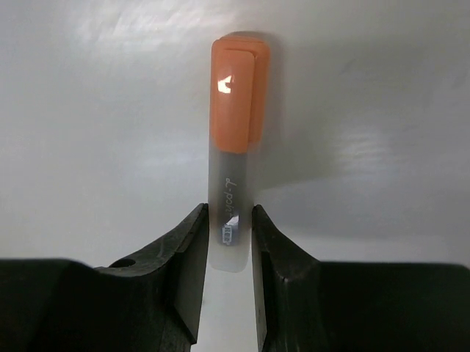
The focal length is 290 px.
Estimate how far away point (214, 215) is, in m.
0.143
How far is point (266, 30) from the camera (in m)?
0.116
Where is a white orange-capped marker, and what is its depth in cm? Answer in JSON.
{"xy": [240, 58], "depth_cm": 10.8}
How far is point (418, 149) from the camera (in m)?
0.135
